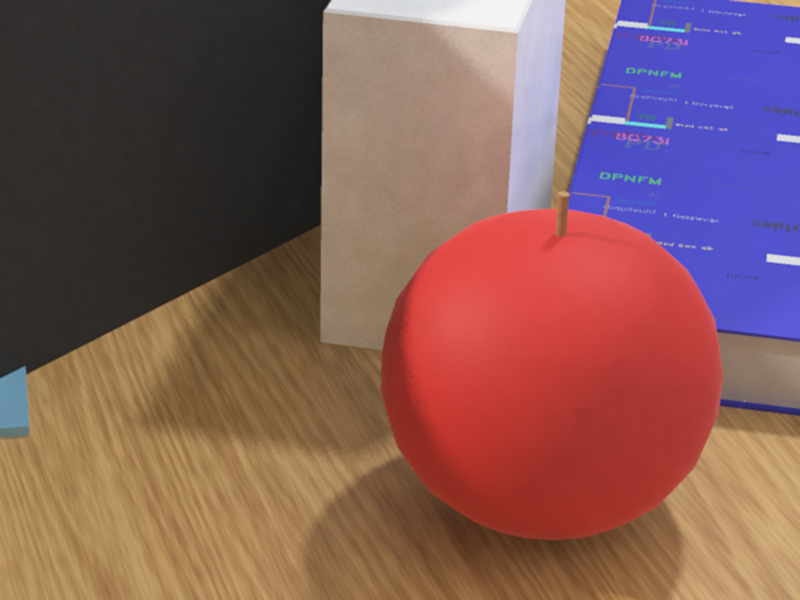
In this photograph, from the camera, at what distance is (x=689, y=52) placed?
69.1cm

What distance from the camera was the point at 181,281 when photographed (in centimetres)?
58.7

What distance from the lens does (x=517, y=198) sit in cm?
55.4

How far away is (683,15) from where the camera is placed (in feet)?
2.358

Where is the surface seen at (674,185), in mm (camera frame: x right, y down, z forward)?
(80, -33, 606)

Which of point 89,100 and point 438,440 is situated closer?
point 438,440

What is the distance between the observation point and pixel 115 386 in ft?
1.795

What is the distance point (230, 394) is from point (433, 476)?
0.090 m

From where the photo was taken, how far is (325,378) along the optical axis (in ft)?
1.815

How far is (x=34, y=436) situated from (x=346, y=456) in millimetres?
79

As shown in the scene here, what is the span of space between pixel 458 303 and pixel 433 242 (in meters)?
0.085

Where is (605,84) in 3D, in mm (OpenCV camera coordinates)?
(66, -69, 667)

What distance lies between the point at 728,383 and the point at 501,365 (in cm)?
11.3

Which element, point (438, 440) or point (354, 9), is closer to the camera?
point (438, 440)

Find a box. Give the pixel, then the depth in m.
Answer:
(426, 139), 0.531 m

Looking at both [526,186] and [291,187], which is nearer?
[526,186]

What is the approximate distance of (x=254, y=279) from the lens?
1.963 feet

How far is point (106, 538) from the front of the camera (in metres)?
0.490
